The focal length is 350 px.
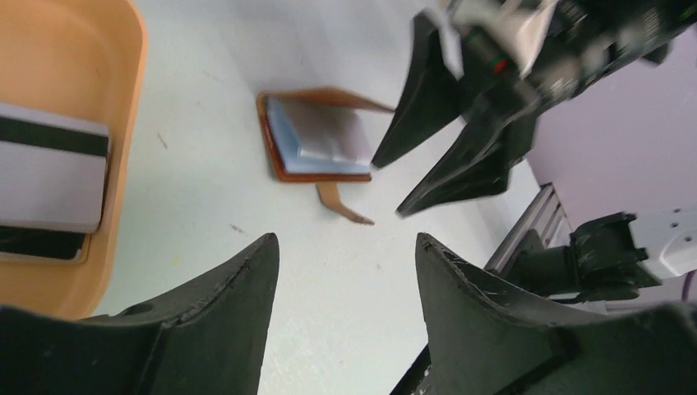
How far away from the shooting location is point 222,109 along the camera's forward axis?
0.825ft

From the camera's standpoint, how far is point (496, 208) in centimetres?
51.8

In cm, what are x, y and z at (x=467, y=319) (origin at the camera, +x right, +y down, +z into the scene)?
(2.8, 2.9, 8.3)

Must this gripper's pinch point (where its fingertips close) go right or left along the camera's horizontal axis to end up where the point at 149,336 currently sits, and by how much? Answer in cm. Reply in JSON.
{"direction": "left", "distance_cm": 2.9}

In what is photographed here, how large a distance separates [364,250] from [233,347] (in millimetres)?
221

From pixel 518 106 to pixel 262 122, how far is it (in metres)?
0.180

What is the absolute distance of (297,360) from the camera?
0.234 m

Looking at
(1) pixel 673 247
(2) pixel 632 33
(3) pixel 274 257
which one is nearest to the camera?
(3) pixel 274 257

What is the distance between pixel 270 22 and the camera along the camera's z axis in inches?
12.29

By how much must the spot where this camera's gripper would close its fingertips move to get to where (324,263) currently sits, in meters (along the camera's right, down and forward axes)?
(-0.019, 0.032, 0.124)

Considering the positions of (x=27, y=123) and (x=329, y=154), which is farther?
(x=329, y=154)

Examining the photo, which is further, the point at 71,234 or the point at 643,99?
the point at 643,99

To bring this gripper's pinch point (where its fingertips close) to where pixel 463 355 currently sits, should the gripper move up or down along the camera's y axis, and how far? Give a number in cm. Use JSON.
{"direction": "down", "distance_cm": 2.1}

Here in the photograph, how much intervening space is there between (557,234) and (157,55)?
2.246 ft

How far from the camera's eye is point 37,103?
176mm

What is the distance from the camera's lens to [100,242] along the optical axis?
0.537 feet

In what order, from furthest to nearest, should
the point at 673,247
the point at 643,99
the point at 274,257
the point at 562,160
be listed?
the point at 562,160 → the point at 643,99 → the point at 673,247 → the point at 274,257

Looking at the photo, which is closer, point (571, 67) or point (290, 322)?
point (571, 67)

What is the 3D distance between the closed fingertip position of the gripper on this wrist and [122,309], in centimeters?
12.3

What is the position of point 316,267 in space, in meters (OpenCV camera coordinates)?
(-0.026, 0.051, 0.266)

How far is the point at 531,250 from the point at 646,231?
14.5 cm

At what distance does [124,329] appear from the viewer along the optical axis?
4.7 cm

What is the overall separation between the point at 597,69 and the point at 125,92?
268 mm

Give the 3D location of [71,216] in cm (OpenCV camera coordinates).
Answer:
(-12.9, 0.8, 16.1)

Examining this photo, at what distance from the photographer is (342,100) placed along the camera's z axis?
30.7 cm

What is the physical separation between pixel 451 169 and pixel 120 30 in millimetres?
207

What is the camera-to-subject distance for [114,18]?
19.0 cm
